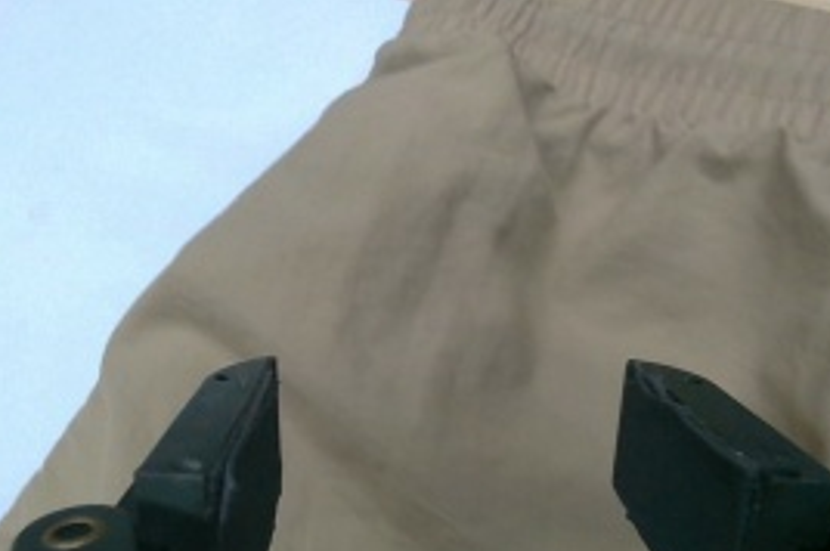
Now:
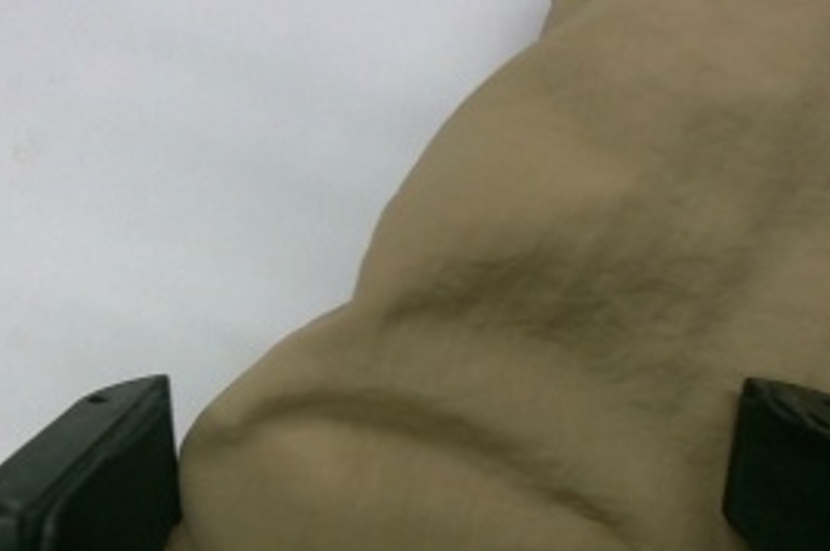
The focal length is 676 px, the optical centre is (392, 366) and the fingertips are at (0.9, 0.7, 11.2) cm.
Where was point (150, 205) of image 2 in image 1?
[110, 251]
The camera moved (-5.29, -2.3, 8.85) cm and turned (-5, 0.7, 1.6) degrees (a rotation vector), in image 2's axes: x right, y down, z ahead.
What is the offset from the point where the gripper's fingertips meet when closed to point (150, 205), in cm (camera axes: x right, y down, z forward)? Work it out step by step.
Same point in image 1: (110, 251)
Lens distortion: small
Without the rotation = (110, 251) rotated by (5, -0.7, -1.6) degrees = (91, 197)
Disparity in x = 91 - 150 = -59 px
Pixels from centre = 91 - 392 = -301 px
Depth = (focal length × move right - pixels from centre × move ahead) / disparity = (676 × (-5.29) - (-301) × 8.85) / (-59) = (-3576.04 - (-2663.85)) / (-59) = -912.19 / (-59) = 15.5 cm
Right of the camera = (x - centre x) × depth / focal length = (150 - 392) × 15.5 / 676 = -5.5 cm
Down from the camera = (y - centre y) × depth / focal length = (205 - 366) × 15.5 / 676 = -3.7 cm
From the fingertips = (right, down, depth) - fingertips = (-5.5, -3.7, 15.5) - (0.9, 0.7, 11.2) = (-6.4, -4.4, 4.3) cm
Between the fingers? no
